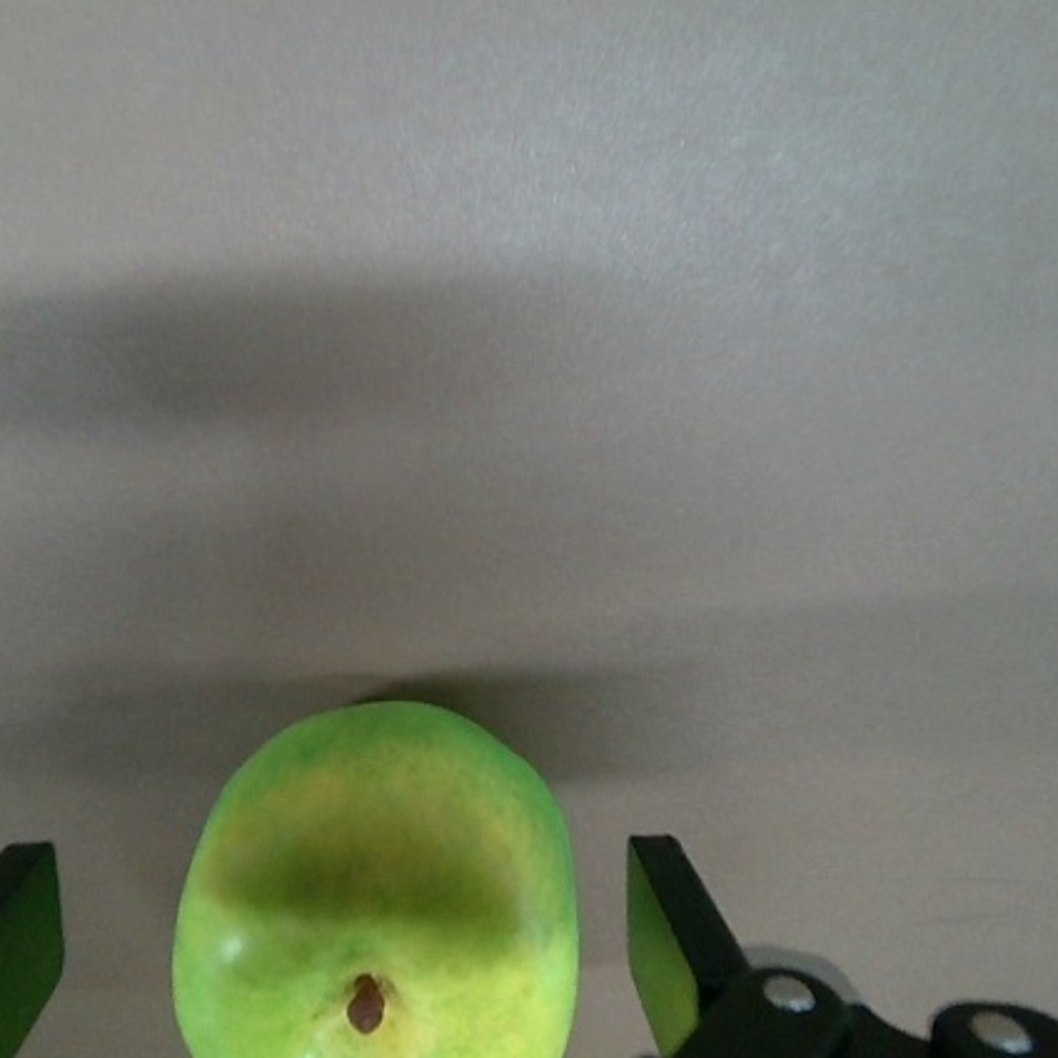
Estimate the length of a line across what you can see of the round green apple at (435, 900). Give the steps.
Real size ≈ 7.1 cm
Opposite edges: (180, 900), (575, 900)
Size in the image = 575 - 180 = 395 px
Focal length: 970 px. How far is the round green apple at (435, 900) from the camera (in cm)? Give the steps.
Depth = focal length × real size / size in the image = 970 × 7.1 / 395 = 17.4 cm
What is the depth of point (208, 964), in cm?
16.3
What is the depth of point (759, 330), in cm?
19.3
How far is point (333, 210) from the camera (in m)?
0.192
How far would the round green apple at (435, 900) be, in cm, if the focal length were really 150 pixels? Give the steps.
Depth = focal length × real size / size in the image = 150 × 7.1 / 395 = 2.7 cm
